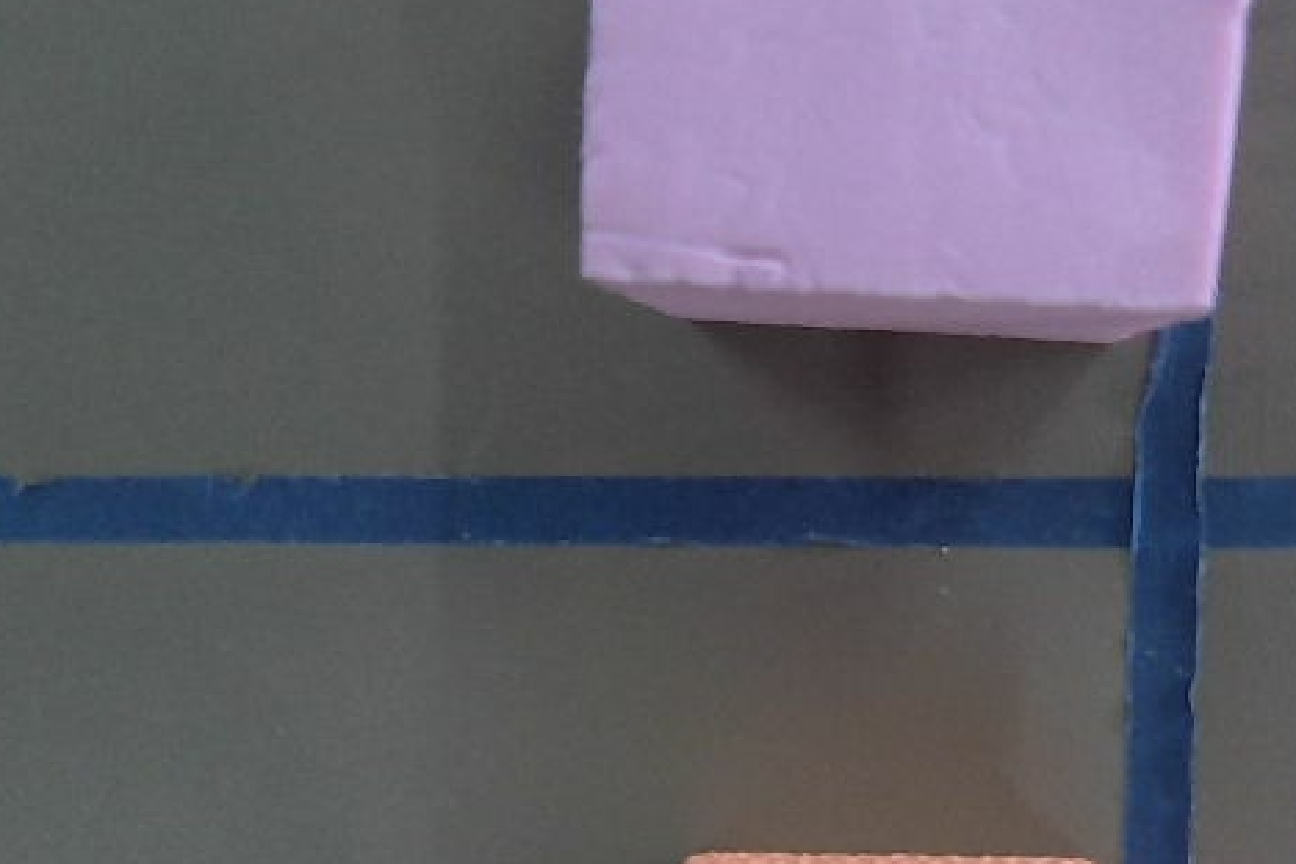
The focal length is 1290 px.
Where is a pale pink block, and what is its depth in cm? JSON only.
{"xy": [898, 126], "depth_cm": 11.8}
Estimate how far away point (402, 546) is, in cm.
18.5
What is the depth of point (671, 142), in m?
0.119
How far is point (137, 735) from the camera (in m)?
0.191
